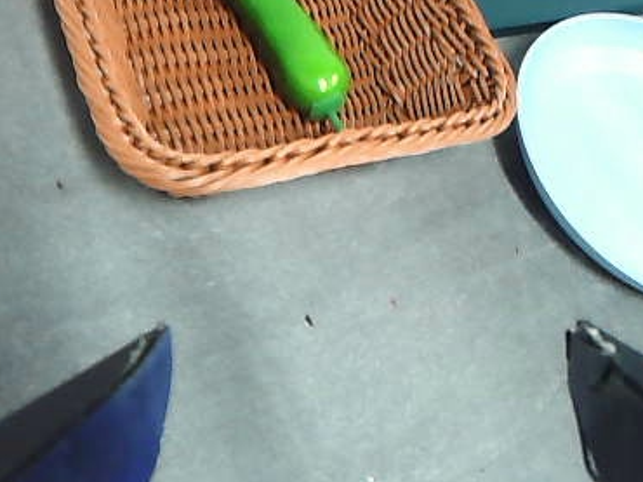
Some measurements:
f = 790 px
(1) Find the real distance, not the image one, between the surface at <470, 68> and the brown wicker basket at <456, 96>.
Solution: 0.015 m
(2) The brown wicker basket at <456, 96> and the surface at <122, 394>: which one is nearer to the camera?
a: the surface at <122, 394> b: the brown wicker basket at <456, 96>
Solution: a
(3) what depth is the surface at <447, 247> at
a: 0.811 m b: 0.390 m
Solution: b
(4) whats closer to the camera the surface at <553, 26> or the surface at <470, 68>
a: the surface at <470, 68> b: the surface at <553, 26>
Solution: a
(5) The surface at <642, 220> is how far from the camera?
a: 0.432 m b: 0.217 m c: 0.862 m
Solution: a
